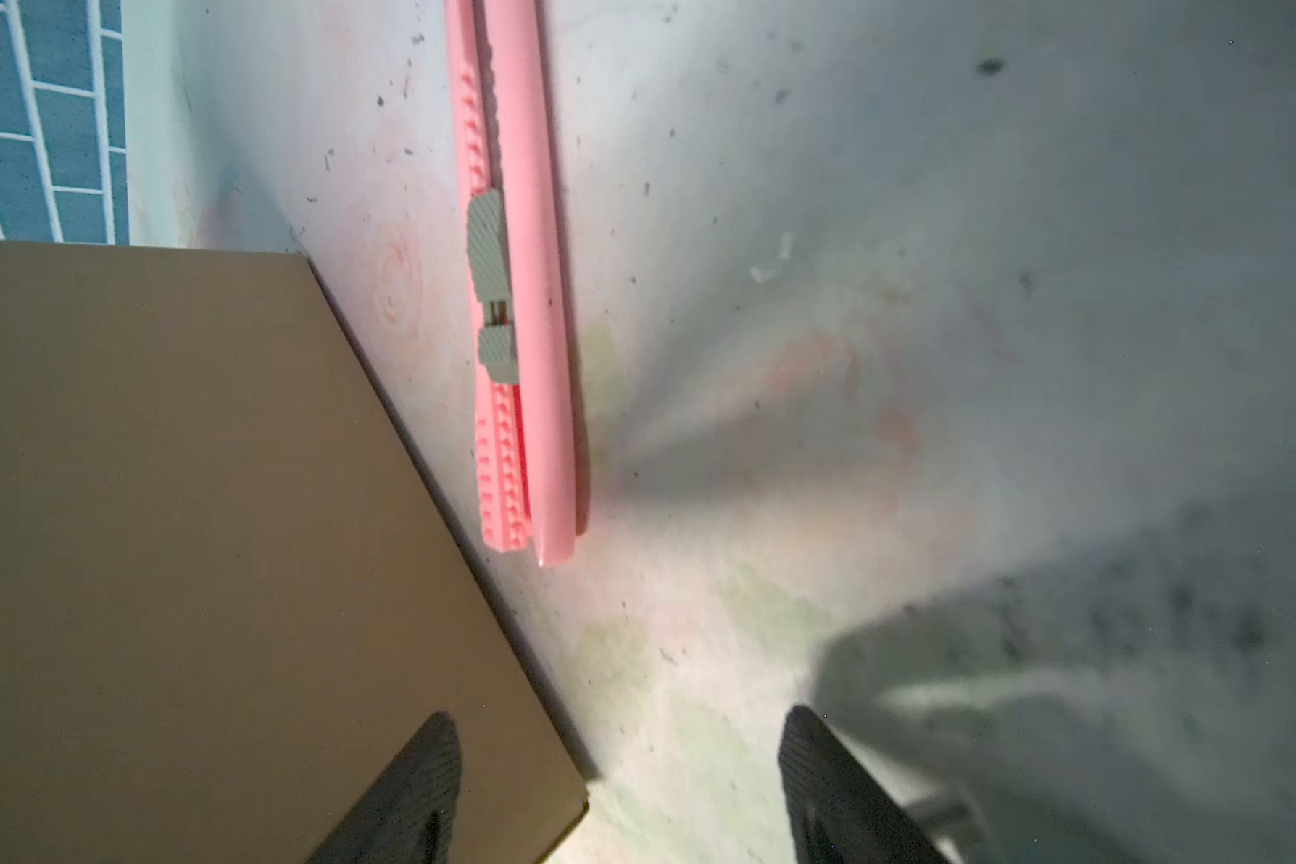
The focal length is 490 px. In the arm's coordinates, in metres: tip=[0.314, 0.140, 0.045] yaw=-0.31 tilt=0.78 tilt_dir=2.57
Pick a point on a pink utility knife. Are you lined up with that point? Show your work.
Pink utility knife: at (525, 442)
Going straight down, the gripper lands at: (699, 653)
Gap right in the image ≈ -0.043 m
Gap up in the image ≈ 0.044 m
Image right, in the arm's axes = (cos(yaw), sin(yaw)) = (cos(-0.31), sin(-0.31)) = (0.952, -0.305)
Image up, in the arm's axes = (-sin(yaw), cos(yaw)) = (0.305, 0.952)
Move = gap right × image right + gap up × image up = -0.043 × (0.952, -0.305) + 0.044 × (0.305, 0.952) = (-0.028, 0.055) m
Goal = tip + move = (0.314, 0.140) + (-0.028, 0.055) = (0.286, 0.195) m
Length of the move = √((-0.028)² + 0.055²) = 0.062 m
Lined up (within 0.02 m)? 0.062 ≥ 0.02, so no
